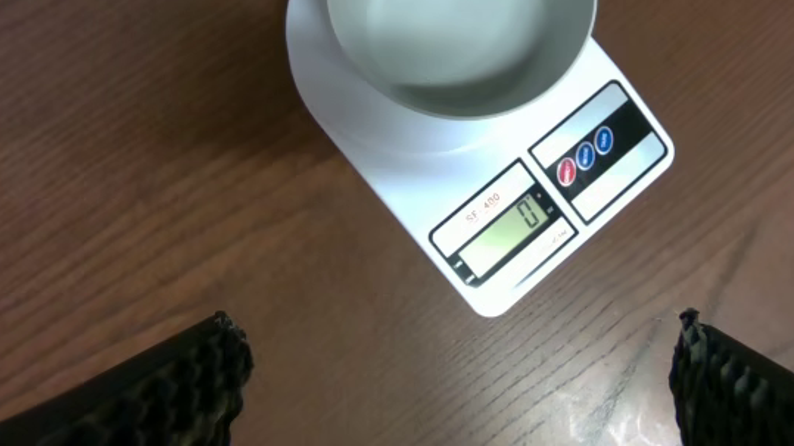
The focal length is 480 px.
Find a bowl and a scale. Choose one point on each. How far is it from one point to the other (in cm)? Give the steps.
Bowl: at (458, 8), depth ≈ 25.3 cm
Scale: at (491, 196), depth ≈ 26.5 cm
Gap across the image ≈ 10.2 cm
Depth gap = 26.5 - 25.3 = 1.2 cm
Distance = sqrt(gap across the image^2 + depth gap^2) = sqrt(10.2^2 + 1.2^2) = 10.3 cm
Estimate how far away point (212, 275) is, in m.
0.268
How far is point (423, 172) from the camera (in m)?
0.260
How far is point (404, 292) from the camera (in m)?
0.276
